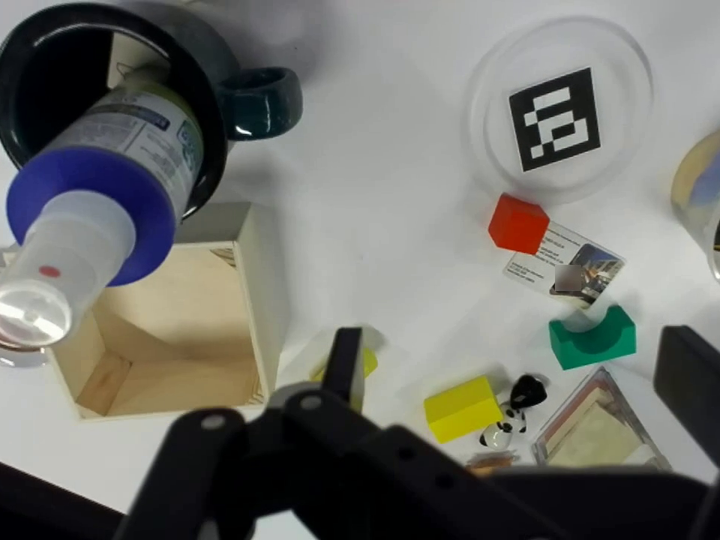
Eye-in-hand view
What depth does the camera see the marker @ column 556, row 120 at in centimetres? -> approximately 36.0 cm
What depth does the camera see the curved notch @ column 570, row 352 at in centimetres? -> approximately 41.9 cm
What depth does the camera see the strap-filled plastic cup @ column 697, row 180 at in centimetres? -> approximately 34.6 cm
